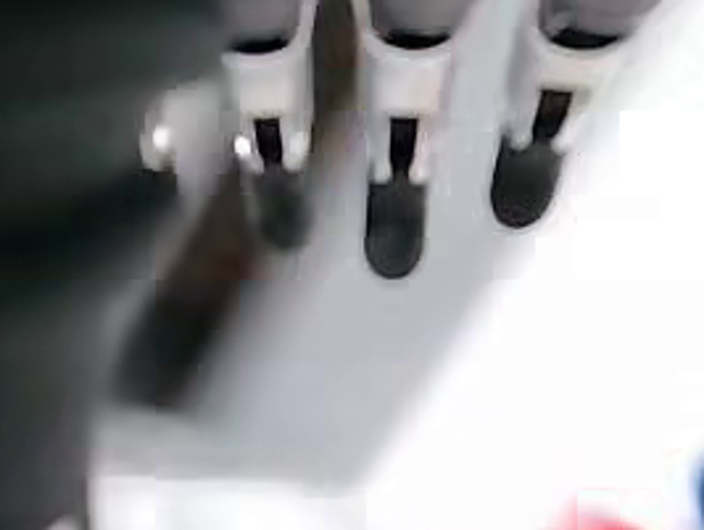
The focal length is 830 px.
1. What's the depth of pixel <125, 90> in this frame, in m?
~0.056 metres
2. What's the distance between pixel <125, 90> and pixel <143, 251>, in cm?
~1.1 centimetres
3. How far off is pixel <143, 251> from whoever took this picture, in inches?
~2.4 inches
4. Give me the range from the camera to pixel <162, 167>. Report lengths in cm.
~6.4 centimetres
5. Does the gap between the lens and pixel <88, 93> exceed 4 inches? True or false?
false
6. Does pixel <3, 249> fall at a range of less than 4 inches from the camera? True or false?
true
